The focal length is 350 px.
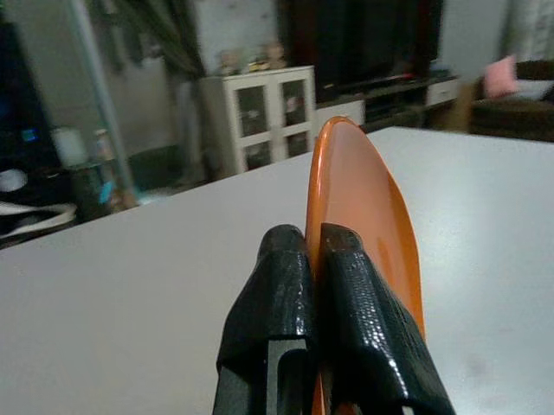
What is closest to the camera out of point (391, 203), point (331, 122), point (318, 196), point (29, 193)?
point (318, 196)

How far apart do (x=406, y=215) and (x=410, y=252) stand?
26 millimetres

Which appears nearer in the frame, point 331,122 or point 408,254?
point 331,122

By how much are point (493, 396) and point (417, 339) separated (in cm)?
25.8

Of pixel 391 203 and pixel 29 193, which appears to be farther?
pixel 29 193

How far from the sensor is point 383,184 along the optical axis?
0.712 feet

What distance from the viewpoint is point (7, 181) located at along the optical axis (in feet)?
2.67

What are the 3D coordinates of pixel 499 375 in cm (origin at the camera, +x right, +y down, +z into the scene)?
(16.8, 12.9, 26.8)

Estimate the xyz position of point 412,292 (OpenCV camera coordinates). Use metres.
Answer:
(0.090, 0.057, 0.237)

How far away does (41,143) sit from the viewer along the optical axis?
3.106 feet

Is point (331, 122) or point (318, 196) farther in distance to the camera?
point (331, 122)

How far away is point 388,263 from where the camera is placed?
0.707ft

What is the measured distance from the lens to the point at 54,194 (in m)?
0.86

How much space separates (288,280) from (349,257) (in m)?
0.01

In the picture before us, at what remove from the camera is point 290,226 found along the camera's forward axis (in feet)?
0.29

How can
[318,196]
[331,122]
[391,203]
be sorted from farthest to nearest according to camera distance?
1. [391,203]
2. [331,122]
3. [318,196]

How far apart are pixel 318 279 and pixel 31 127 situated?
1.11 m

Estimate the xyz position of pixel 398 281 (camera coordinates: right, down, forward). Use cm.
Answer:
(7.6, 4.7, 22.4)

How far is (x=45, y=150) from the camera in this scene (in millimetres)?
954

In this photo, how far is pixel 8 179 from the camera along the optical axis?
814mm

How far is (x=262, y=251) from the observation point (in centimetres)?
8.2

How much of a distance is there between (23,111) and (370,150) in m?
1.04

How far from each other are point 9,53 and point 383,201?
105.4cm
